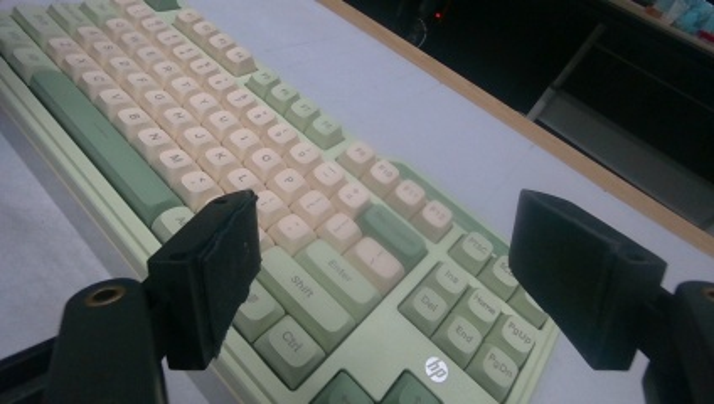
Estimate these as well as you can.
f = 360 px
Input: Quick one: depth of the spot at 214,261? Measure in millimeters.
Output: 71mm.
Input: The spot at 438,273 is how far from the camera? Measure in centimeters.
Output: 17.3cm.
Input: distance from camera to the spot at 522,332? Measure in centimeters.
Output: 16.3cm.
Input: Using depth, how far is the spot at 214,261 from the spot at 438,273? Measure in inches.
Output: 4.9in.
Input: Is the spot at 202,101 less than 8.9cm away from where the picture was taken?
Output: No.
